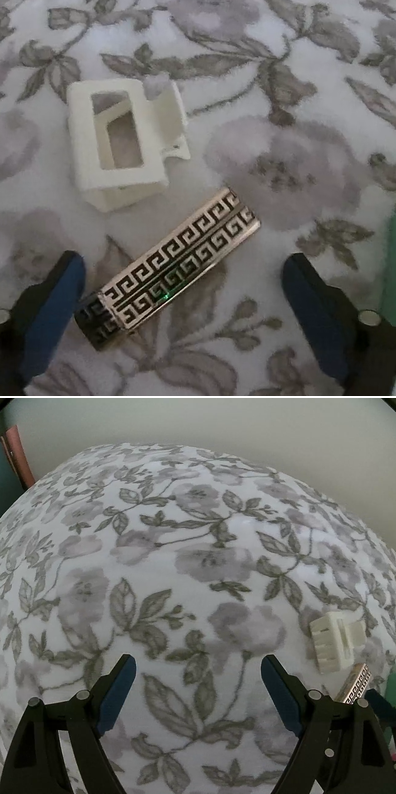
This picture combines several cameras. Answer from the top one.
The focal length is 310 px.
The floral cloth near (225,31) has a depth from the camera of 166 mm.
To grasp the Greek-key hair clip near (173,269), the gripper must open about 20 mm.
Relative to the camera, the Greek-key hair clip near (173,269) sits at a depth of 111 mm.
